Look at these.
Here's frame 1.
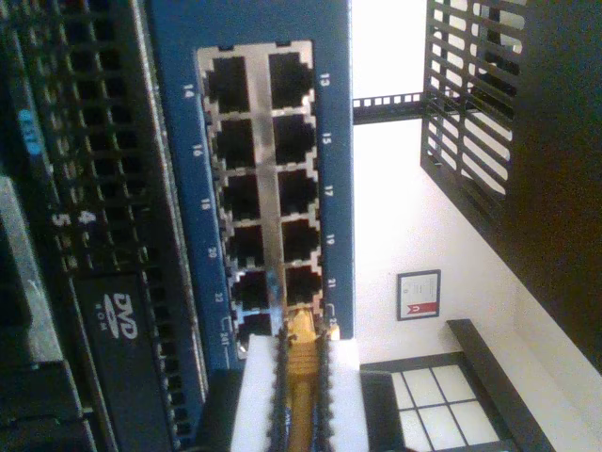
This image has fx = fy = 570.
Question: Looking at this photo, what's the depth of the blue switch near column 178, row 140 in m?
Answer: 0.132 metres.

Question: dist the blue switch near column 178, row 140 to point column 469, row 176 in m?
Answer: 0.373 metres.

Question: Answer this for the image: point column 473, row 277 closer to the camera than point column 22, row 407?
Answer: No.

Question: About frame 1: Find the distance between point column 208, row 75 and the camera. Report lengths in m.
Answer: 0.130 metres.

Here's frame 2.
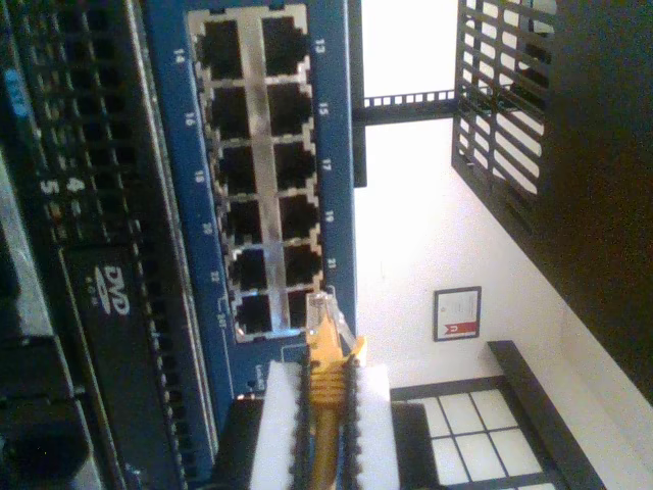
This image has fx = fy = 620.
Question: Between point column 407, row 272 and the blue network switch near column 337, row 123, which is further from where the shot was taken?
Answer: Point column 407, row 272.

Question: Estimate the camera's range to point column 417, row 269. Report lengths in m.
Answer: 3.522 metres.

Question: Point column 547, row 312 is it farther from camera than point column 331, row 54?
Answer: Yes.

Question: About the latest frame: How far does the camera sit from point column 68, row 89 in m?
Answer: 0.126 metres.

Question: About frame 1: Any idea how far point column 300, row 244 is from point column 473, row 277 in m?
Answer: 3.786 metres.

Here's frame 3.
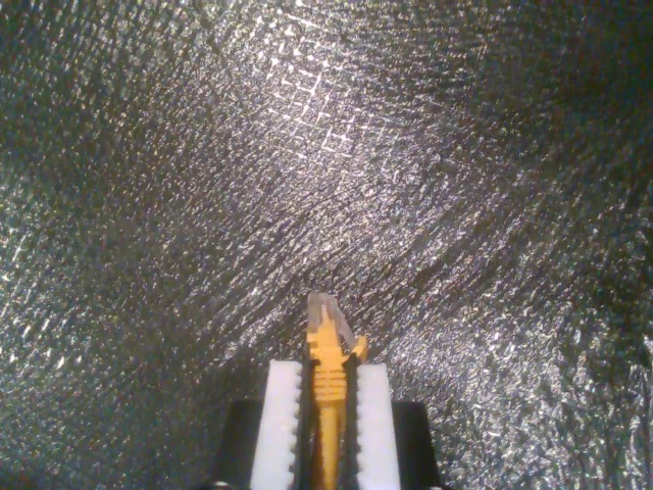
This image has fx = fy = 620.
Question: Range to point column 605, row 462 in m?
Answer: 0.308 metres.

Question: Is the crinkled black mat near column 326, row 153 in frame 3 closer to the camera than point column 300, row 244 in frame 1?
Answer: No.

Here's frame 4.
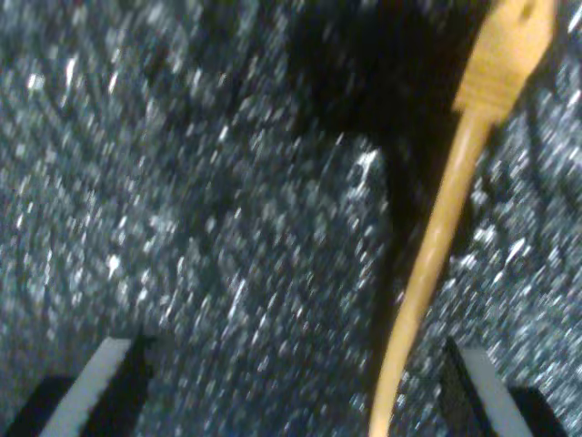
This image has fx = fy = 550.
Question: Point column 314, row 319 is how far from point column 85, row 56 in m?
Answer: 0.090 metres.

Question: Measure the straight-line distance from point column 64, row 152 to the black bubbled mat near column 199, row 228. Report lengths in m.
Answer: 0.038 metres.

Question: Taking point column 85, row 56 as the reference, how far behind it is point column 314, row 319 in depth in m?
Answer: 0.036 metres.

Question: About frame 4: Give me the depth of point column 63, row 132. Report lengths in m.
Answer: 0.135 metres.

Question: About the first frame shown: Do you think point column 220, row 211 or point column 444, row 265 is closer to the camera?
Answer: Point column 220, row 211.

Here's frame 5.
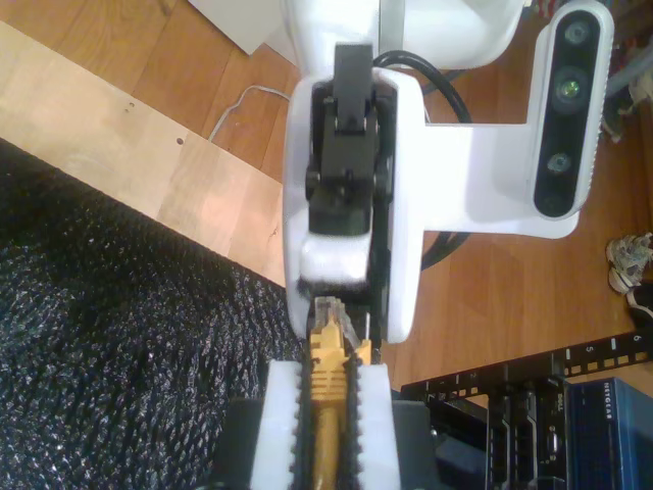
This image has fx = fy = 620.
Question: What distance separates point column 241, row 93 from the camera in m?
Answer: 1.883 metres.

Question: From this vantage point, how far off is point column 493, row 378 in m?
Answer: 0.616 metres.

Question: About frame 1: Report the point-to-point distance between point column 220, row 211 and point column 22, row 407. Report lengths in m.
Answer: 0.071 metres.

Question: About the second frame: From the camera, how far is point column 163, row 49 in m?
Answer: 0.134 metres.

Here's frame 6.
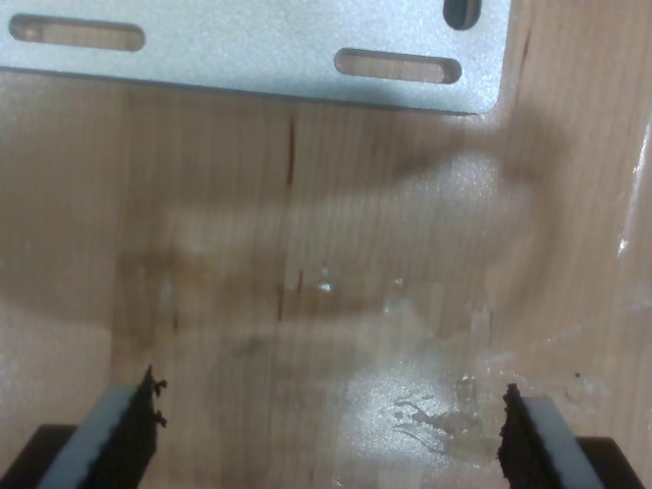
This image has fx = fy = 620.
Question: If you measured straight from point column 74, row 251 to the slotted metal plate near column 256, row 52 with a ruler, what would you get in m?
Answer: 0.069 metres.

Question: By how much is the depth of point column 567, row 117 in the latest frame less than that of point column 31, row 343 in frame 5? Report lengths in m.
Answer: 0.289 metres.

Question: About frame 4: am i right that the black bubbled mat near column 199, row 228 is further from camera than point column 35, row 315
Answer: No.

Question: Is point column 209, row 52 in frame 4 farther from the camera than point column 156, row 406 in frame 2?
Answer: No.

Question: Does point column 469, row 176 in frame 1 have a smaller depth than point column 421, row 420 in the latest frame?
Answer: No.

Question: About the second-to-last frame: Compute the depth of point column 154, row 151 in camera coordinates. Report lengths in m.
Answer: 0.687 metres.

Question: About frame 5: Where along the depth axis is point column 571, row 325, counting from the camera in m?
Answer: 2.524 metres.

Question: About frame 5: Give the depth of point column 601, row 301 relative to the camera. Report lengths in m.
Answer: 2.733 metres.

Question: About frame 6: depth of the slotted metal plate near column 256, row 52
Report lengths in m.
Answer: 0.151 metres.

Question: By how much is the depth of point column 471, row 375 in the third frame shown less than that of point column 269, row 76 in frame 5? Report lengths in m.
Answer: 1.661 metres.

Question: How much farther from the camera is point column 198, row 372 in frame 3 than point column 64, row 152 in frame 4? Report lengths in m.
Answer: 0.193 metres.

